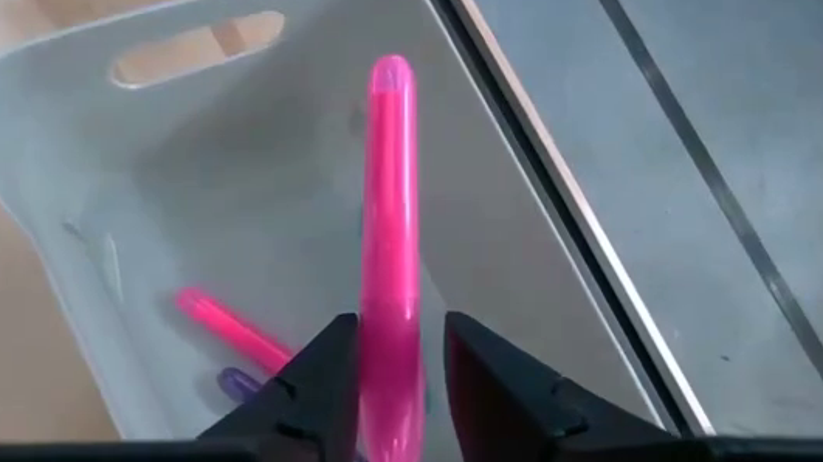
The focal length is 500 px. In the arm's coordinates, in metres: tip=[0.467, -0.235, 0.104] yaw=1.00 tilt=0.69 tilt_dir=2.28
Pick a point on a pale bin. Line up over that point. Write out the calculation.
Pale bin: at (163, 169)
Where the gripper would land: (407, 331)
Error right in the image ≈ -0.069 m
Error up in the image ≈ 0.073 m
Image right, in the arm's axes = (cos(yaw), sin(yaw)) = (cos(1.00), sin(1.00)) = (0.540, 0.841)
Image up, in the arm's axes = (-sin(yaw), cos(yaw)) = (-0.841, 0.540)
Move = error right * image right + error up * image up = -0.069 * (0.540, 0.841) + 0.073 * (-0.841, 0.540) = (-0.099, -0.019) m
New position = tip + move = (0.467, -0.235) + (-0.099, -0.019) = (0.368, -0.254) m
Length of the move = sqrt((-0.099)^2 + (-0.019)^2) = 0.101 m
Lined up already (within 0.02 m)? 0.101 >= 0.02, so no
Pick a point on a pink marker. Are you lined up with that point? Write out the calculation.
Pink marker: at (389, 262)
Where the gripper would land: (407, 331)
Error right in the image ≈ -0.006 m
Error up in the image ≈ 0.014 m
Image right, in the arm's axes = (cos(yaw), sin(yaw)) = (cos(1.00), sin(1.00)) = (0.540, 0.841)
Image up, in the arm's axes = (-sin(yaw), cos(yaw)) = (-0.841, 0.540)
Move = error right * image right + error up * image up = -0.006 * (0.540, 0.841) + 0.014 * (-0.841, 0.540) = (-0.015, 0.003) m
New position = tip + move = (0.467, -0.235) + (-0.015, 0.003) = (0.452, -0.232) m
Length of the move = sqrt((-0.015)^2 + 0.003^2) = 0.015 m
Lined up (within 0.02 m)? 0.015 < 0.02, so yes
